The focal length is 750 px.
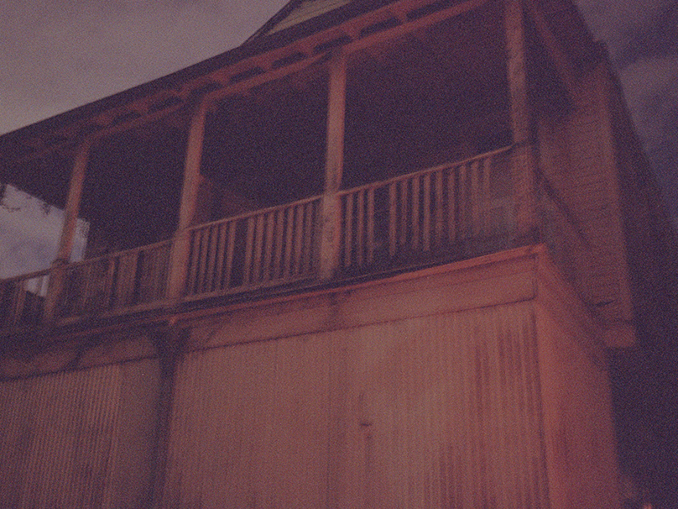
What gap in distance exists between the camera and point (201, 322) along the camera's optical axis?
10060 mm

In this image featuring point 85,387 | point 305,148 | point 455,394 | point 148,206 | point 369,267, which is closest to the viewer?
point 455,394

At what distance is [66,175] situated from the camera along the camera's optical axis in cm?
1464

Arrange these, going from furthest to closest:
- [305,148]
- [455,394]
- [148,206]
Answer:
[148,206], [305,148], [455,394]

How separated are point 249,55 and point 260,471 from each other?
5769 millimetres

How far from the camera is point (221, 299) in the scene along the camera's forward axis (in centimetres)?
1081

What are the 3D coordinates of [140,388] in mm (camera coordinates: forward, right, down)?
(10339, -2782, 1877)

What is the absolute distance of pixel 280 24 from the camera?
52.7ft

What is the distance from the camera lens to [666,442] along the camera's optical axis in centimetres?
1541

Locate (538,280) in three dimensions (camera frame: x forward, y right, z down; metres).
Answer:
(7.67, 2.00, 0.27)

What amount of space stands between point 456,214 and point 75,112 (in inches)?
259

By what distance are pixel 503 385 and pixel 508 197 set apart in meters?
4.15

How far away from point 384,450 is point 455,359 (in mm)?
1205

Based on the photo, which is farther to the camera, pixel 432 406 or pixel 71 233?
pixel 71 233

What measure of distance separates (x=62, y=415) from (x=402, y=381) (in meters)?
5.70

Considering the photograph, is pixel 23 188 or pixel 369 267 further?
pixel 23 188

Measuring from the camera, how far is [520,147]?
819 cm

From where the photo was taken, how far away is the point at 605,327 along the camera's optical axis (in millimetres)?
10676

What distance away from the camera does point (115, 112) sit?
12185mm

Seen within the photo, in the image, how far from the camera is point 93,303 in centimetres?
1257

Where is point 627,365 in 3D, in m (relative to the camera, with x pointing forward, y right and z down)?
(11.36, 4.25, 1.65)

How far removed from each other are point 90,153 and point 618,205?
913 cm

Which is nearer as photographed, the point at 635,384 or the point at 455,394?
the point at 455,394
